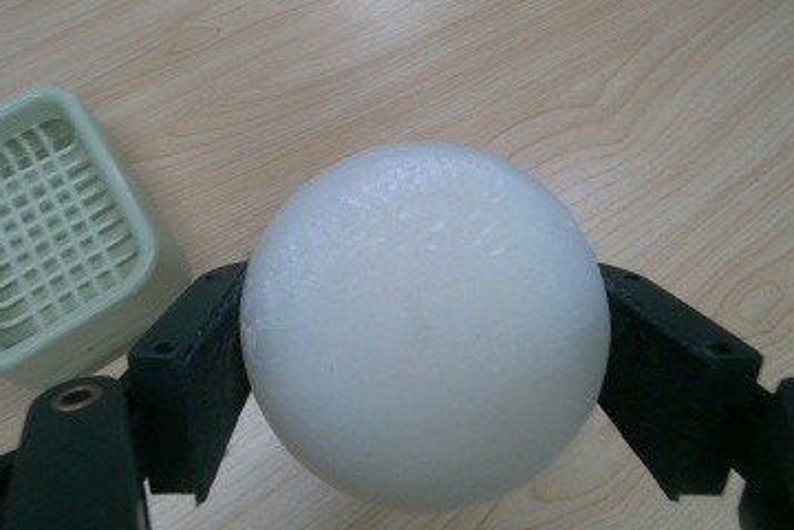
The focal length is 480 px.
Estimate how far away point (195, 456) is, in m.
0.069
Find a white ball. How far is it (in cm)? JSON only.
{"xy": [426, 321], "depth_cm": 7.1}
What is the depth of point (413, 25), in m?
0.271
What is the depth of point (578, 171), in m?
0.234
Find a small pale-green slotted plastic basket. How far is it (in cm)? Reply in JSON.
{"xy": [54, 263], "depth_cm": 20.4}
